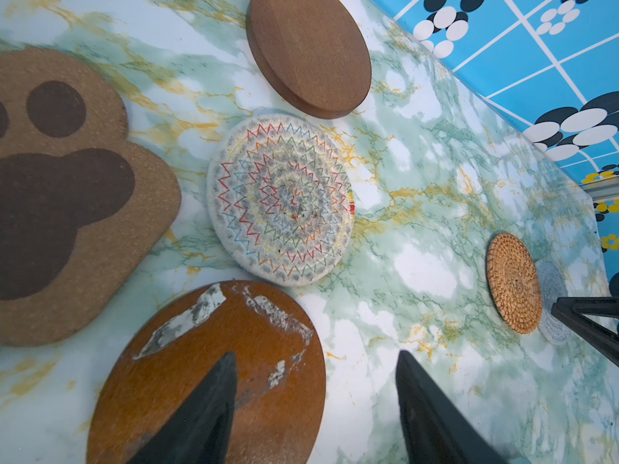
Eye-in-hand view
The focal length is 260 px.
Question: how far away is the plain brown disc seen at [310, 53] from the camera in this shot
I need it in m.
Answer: It's 0.188 metres away.

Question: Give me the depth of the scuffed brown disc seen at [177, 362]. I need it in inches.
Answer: Maybe 4.9 inches.

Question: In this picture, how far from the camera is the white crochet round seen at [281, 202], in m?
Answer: It's 0.165 metres away.

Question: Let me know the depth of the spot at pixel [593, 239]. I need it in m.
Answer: Approximately 0.501 metres.

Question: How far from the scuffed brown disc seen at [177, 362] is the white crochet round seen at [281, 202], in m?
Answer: Approximately 0.094 metres.

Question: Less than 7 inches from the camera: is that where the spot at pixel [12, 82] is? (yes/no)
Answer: Yes.

